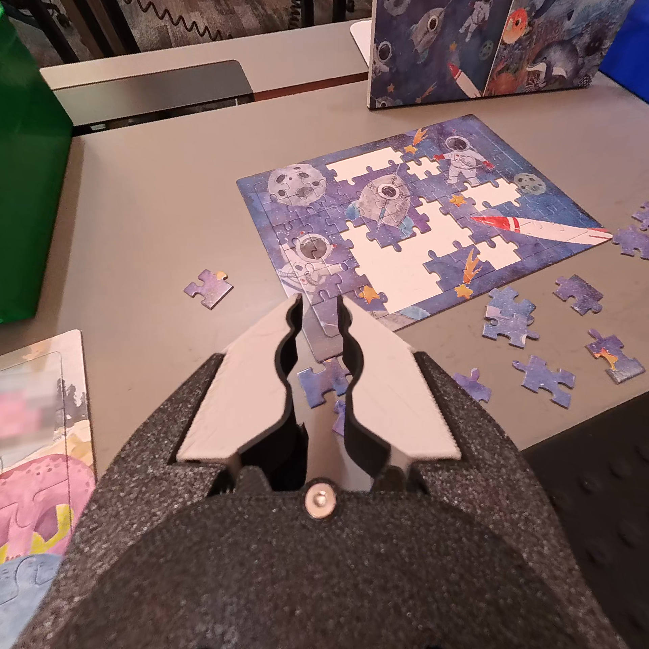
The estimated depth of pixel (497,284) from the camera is 232 millimetres.
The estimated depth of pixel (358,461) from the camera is 77 millimetres.
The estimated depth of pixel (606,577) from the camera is 132 millimetres.
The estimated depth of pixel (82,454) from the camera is 175 millimetres.
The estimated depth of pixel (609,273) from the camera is 237 millimetres.
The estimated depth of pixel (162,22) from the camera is 1917 millimetres.
